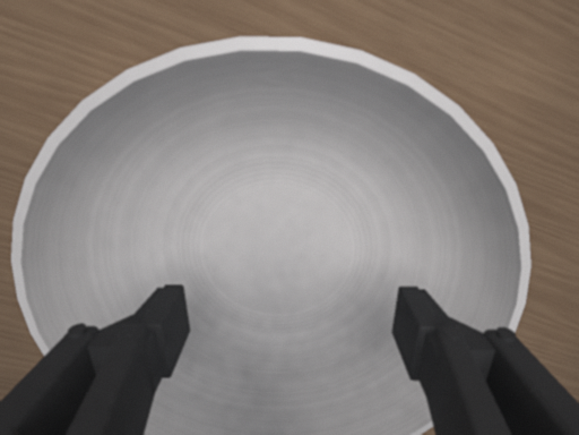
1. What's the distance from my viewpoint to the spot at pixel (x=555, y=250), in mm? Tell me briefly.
In this image, the depth of the spot at pixel (x=555, y=250) is roughly 163 millimeters.
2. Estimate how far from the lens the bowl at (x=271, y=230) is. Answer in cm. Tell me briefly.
The bowl at (x=271, y=230) lies at roughly 15.3 centimeters from the camera.
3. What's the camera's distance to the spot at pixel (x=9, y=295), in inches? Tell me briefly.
In this image, the depth of the spot at pixel (x=9, y=295) is roughly 6.8 inches.
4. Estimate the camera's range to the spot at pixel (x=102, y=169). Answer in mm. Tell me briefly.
The distance between the lens and the spot at pixel (x=102, y=169) is 113 millimeters.
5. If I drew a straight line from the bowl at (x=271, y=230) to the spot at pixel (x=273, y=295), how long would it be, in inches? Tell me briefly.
The bowl at (x=271, y=230) and the spot at pixel (x=273, y=295) are 1.4 inches apart.
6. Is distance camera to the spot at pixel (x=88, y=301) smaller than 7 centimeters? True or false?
False
